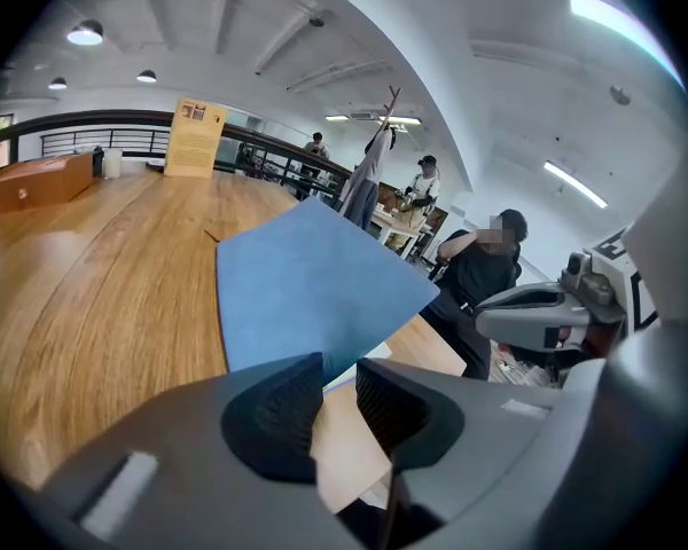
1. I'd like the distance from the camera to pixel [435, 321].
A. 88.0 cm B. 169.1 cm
A
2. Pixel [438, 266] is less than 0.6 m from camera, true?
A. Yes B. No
B
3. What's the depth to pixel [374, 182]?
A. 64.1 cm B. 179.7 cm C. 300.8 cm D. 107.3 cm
D
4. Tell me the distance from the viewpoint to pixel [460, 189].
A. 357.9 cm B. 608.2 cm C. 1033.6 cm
A
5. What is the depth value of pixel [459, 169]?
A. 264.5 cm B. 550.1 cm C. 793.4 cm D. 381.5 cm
A
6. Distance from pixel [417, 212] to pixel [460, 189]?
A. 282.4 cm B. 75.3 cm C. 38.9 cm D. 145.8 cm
A
